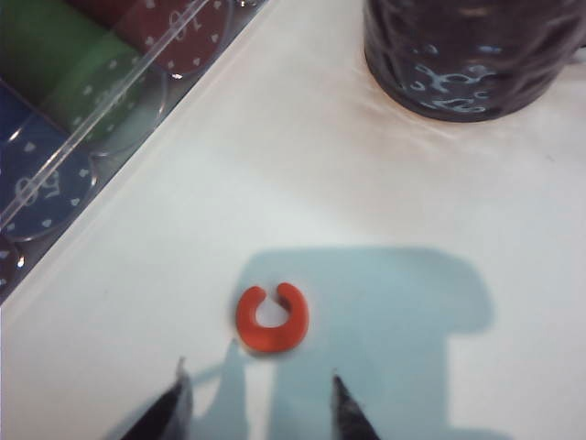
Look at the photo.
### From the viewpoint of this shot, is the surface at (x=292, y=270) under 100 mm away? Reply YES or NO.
NO

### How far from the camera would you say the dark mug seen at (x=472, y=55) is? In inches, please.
4.6 in

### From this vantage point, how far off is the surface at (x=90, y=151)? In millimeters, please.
150 mm

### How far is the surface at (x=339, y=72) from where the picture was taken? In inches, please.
6.4 in

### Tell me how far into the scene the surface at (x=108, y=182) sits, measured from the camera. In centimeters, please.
16.5 cm

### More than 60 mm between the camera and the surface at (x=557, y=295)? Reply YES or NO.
YES

